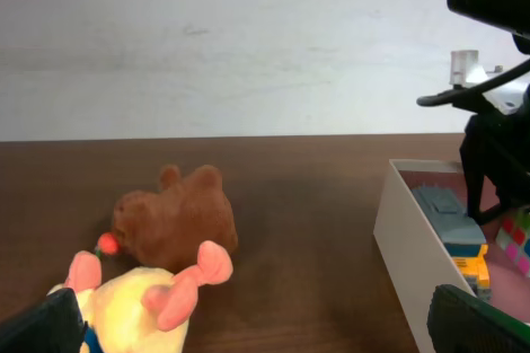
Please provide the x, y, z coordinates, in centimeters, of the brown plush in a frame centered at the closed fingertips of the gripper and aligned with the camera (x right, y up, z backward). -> -7.8, -0.5, -22.8
